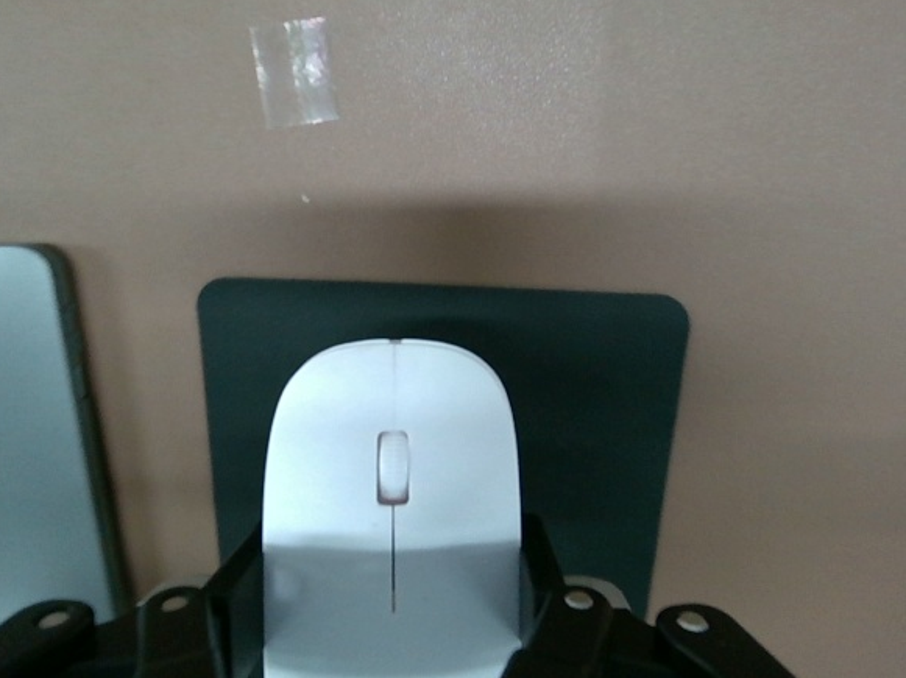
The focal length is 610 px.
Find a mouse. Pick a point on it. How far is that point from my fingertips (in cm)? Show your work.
Where the fingertips would meet: pixel (398, 542), depth ≈ 16.4 cm
Mouse: pixel (392, 508), depth ≈ 13.7 cm
Ahead = object depth − fingertip depth = 13.7 − 16.4 = -2.7 cm
Right of the fingertips ≈ 0.0 cm
Down from the fingertips ≈ -1.8 cm
Distance = √(ahead² + right² + down²) = √((-2.7)² + 0.0² + (-1.8)²) = 3.2 cm
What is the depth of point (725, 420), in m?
0.21
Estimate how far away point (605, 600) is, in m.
0.11
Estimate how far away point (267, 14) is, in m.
0.18
